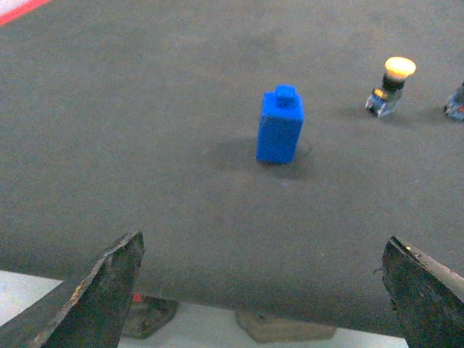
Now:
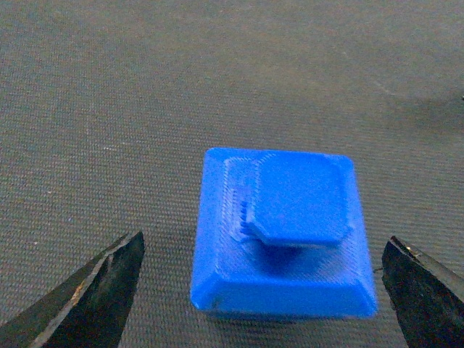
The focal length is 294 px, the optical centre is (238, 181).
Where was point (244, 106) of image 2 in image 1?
hidden
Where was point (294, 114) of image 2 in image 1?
hidden
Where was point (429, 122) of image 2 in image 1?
[355, 113]
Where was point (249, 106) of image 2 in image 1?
hidden
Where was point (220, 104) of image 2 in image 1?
hidden
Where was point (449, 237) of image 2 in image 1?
[356, 147]
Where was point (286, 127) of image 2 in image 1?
hidden
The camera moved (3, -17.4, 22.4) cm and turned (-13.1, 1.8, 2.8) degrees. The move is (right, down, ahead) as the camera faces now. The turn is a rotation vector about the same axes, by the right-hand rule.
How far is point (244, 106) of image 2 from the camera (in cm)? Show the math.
In image 1: hidden, so can't triangulate
Depth by eye ~ 19.6 cm
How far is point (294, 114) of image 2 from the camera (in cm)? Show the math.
In image 1: hidden, so can't triangulate
Depth by eye ~ 19.5 cm
